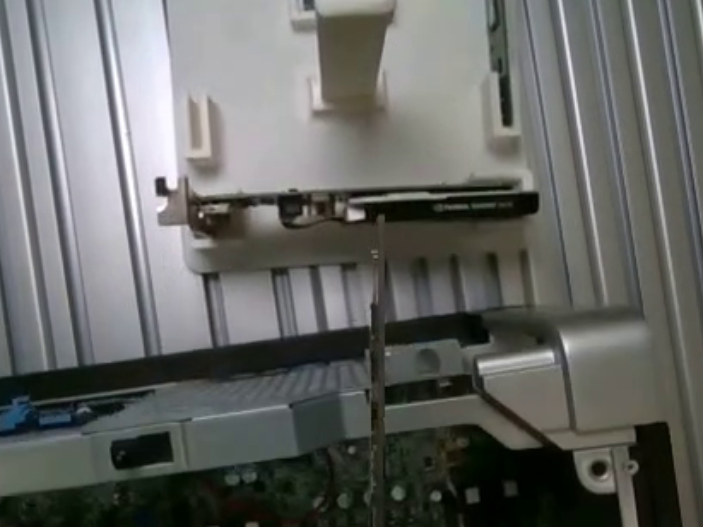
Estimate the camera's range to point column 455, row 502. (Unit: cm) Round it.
About 36 cm.
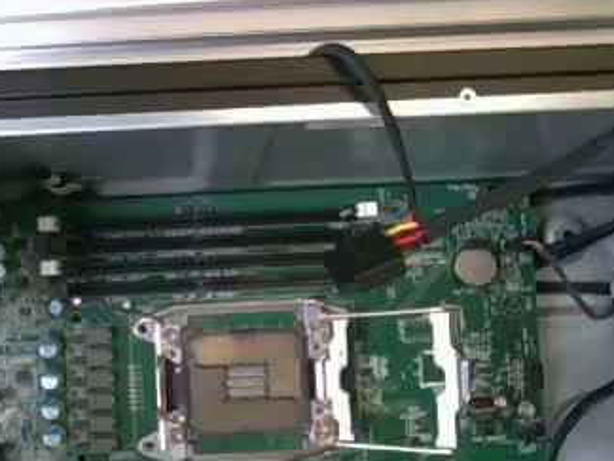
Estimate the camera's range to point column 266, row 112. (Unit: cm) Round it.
About 22 cm.
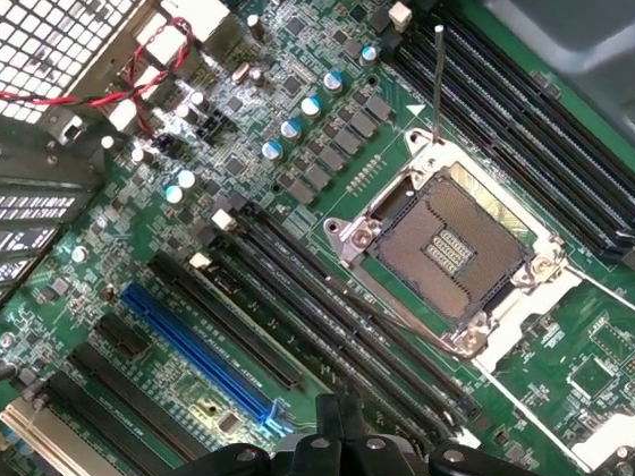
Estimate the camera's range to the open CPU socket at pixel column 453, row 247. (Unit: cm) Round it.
About 21 cm.
